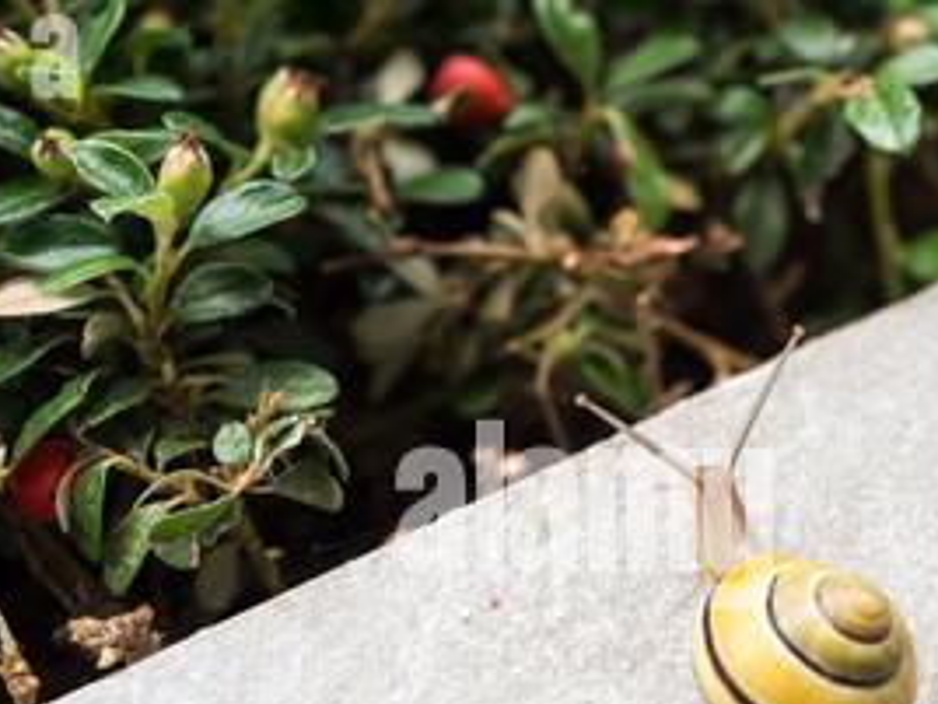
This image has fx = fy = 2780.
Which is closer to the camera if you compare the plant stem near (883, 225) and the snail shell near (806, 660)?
The snail shell, by the look of it.
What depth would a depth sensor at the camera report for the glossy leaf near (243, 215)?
Approximately 10.6 in.
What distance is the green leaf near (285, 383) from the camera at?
It's about 10.8 in away.
